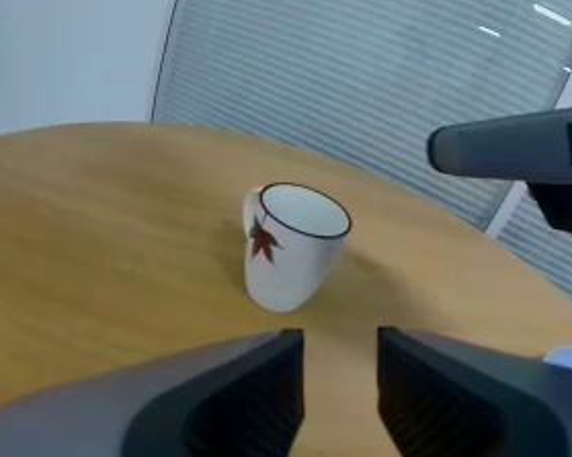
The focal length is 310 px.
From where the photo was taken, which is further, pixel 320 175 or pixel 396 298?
pixel 320 175

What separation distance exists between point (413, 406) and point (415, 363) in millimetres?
15

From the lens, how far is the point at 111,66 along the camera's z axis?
0.720m

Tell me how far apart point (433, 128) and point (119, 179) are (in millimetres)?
591

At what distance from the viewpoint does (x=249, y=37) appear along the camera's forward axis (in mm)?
697

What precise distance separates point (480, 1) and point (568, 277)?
663 mm

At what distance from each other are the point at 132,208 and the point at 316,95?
0.518 meters

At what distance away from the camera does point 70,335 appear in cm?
19.5

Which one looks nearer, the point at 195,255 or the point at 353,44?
the point at 195,255

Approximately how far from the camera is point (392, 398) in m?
0.094

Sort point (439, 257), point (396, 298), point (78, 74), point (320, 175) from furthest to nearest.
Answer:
point (78, 74) > point (320, 175) > point (439, 257) > point (396, 298)

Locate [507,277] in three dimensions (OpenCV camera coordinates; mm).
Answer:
(368, 95, 443)

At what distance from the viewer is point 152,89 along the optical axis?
881 mm

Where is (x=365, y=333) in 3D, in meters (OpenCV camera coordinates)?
(0.072, 0.100, 0.280)

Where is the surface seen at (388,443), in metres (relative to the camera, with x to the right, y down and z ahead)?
(0.066, 0.156, 0.194)

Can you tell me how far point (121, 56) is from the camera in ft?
2.373

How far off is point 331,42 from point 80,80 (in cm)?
62.6

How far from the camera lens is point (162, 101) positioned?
90.0 centimetres

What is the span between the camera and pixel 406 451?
0.281ft

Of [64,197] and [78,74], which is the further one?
[78,74]

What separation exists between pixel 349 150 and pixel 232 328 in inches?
22.04

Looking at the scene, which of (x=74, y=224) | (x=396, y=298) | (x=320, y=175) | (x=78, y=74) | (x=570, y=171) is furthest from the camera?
(x=78, y=74)

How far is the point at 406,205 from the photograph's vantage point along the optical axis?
22.73 inches
